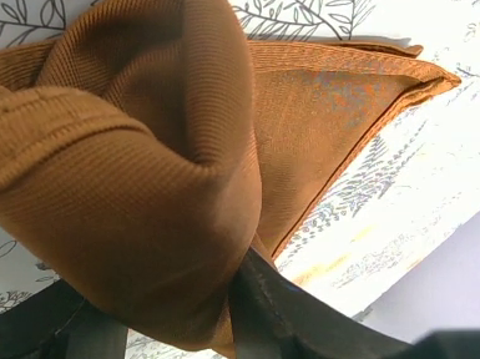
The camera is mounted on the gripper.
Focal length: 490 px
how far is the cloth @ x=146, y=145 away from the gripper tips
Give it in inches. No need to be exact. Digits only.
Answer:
3
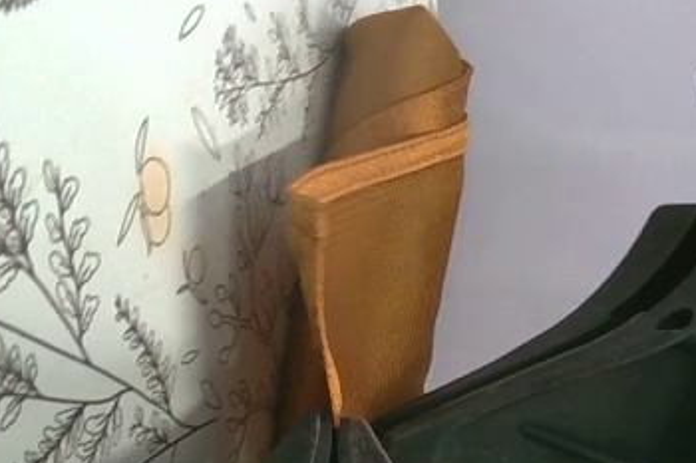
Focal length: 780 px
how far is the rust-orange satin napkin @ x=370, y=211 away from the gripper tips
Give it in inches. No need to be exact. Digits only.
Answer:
2
